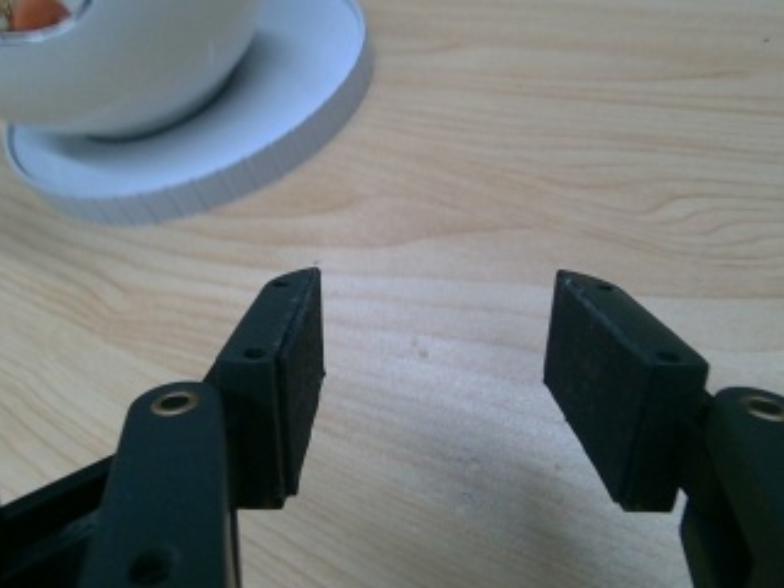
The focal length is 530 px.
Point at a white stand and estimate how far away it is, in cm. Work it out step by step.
Pixel: (162, 177)
Endpoints: (47, 199), (366, 43)
Size in pixels = √((366 - 47)² + (199 - 43)²) = 355 px
Actual size ≈ 14.3 cm
Distance = focal length × actual size / size in pixels = 530 × 14.3 / 355 = 21.3 cm
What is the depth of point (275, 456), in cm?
7.6
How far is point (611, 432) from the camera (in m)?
0.081
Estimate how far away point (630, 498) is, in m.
0.078
